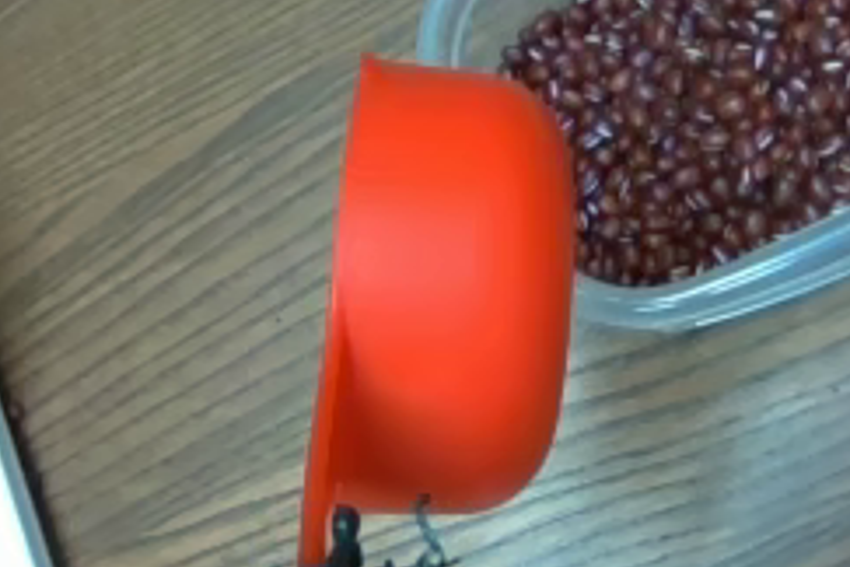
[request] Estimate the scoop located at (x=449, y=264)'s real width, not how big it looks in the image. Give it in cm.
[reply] 2.8cm
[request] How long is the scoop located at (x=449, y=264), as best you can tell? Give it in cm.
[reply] 5.3cm
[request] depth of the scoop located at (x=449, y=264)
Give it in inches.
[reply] 5.0in
